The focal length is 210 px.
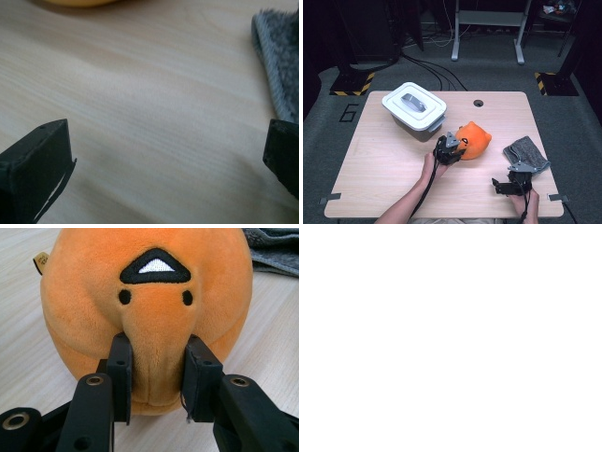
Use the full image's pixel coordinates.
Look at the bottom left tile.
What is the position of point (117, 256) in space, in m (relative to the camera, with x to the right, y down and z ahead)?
(-0.013, -0.033, 0.082)

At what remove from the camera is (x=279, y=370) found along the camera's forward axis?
16.6 cm

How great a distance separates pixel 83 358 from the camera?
0.329ft

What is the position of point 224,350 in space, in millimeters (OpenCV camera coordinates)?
(42, 6, 119)

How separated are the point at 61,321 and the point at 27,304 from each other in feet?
0.45

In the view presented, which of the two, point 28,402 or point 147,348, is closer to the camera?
point 147,348

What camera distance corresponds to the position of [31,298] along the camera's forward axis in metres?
0.20

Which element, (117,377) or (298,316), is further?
(298,316)

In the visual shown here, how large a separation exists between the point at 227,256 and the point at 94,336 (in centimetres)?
8.1

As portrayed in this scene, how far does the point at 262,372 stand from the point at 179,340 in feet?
0.37

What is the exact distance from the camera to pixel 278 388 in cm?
15.8

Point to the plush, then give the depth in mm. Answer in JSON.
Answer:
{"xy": [148, 306], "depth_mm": 80}

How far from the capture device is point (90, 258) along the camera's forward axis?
8.3 cm

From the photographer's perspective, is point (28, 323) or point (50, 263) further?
point (28, 323)

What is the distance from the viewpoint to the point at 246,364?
6.65 inches

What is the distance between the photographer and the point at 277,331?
0.617ft

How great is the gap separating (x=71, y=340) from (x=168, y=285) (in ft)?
0.17

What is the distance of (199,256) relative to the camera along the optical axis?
9.3 centimetres
